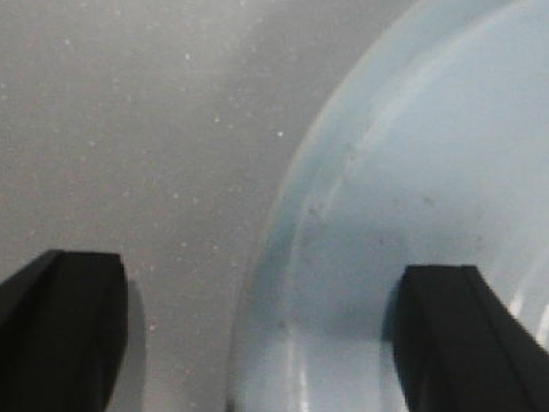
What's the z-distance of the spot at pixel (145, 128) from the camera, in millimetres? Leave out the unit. 125
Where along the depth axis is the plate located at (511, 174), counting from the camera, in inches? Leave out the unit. 5.1
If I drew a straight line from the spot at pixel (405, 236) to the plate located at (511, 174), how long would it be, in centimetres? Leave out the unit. 2.4
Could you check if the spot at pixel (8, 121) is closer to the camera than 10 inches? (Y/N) Y
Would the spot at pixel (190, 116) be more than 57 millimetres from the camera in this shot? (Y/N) Y
